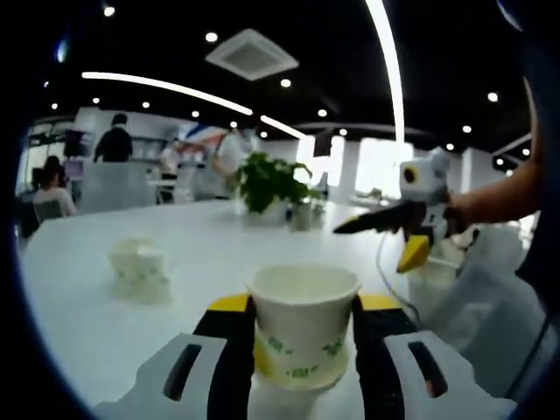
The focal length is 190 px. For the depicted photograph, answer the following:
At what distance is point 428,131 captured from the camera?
3.518 m

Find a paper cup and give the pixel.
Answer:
(304, 325)

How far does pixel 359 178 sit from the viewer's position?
17.579 feet

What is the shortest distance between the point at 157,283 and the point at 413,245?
14.45 inches

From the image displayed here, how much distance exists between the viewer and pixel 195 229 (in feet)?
1.909

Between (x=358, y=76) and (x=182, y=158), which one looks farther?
(x=182, y=158)

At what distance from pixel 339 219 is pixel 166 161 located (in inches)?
148.31

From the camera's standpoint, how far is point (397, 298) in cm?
31.5

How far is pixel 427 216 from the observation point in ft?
0.734

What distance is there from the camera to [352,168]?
17.879 feet

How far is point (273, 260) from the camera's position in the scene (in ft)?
1.483

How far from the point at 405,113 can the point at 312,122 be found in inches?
103.48

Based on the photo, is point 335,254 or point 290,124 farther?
point 290,124

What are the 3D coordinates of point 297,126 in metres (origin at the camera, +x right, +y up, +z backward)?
(-0.045, 2.694, -5.226)

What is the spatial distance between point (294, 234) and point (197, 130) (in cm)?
545.3

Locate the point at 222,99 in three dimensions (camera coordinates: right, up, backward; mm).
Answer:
(-1588, 2398, -3080)

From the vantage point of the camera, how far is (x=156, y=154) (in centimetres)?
350.9
